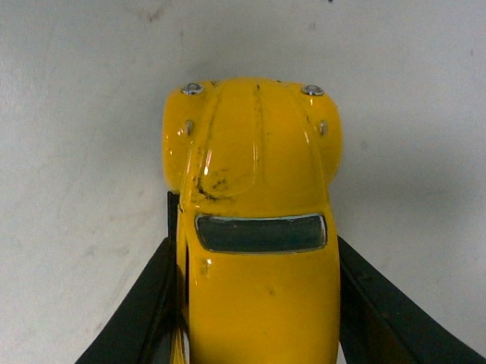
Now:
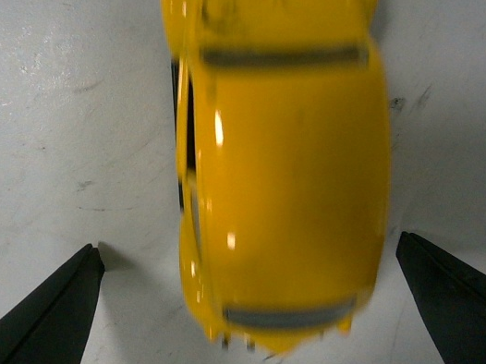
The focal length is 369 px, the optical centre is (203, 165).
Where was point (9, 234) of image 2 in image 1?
out of view
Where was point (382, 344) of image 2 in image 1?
out of view
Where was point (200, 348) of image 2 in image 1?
out of view
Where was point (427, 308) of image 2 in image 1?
on the gripper
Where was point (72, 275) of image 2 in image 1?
on the gripper
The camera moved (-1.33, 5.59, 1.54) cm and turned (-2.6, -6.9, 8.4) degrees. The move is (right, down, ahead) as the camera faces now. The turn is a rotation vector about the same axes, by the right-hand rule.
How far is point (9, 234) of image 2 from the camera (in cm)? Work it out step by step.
In image 1: out of view, so can't triangulate
Depth by eye ≈ 10.0 cm
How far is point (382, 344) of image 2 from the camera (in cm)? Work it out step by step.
In image 1: out of view, so can't triangulate
Depth by eye ≈ 11.0 cm
